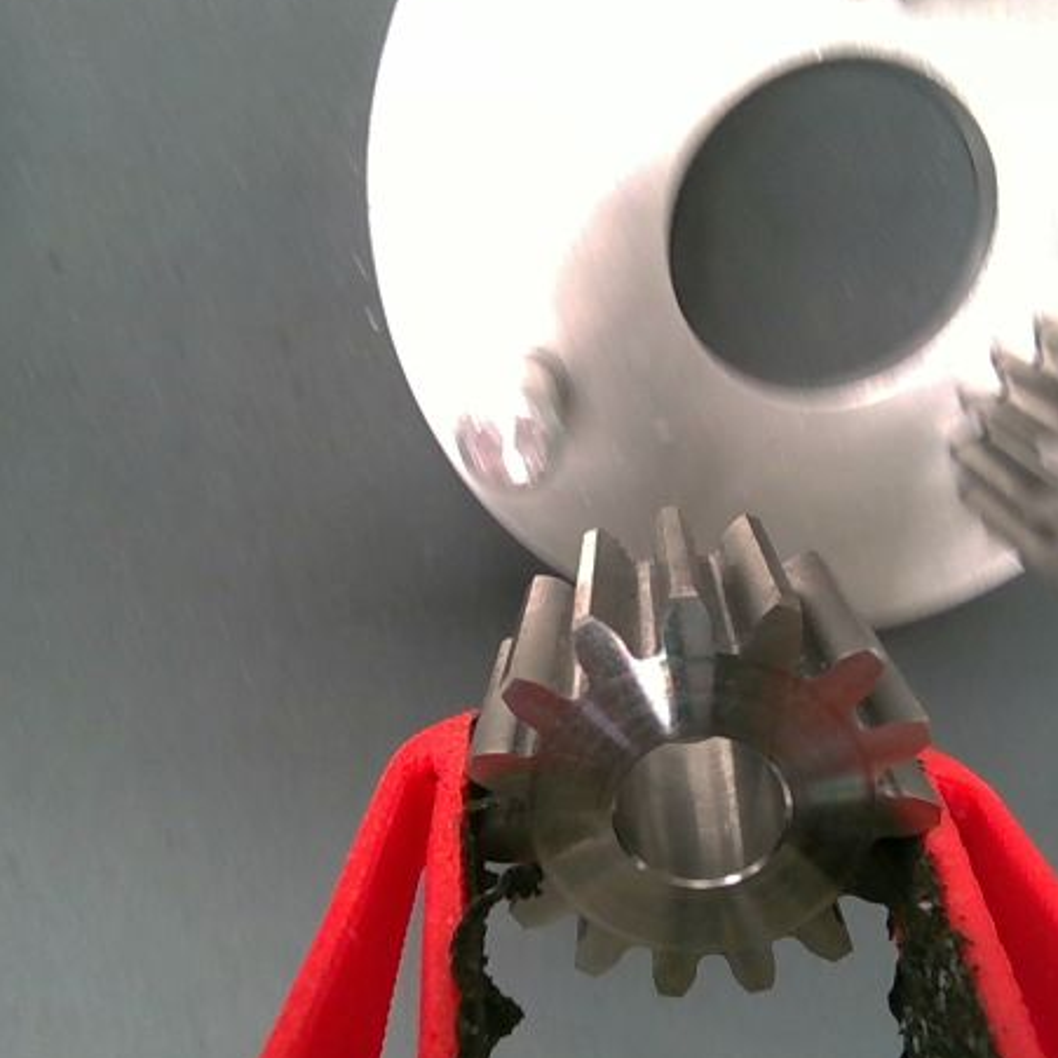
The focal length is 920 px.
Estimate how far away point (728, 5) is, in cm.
13.2
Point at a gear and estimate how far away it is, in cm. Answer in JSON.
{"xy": [702, 737], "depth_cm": 7.5}
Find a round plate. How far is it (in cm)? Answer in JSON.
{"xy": [552, 95], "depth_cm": 13.6}
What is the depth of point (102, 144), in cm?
13.8
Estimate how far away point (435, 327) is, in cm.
14.8
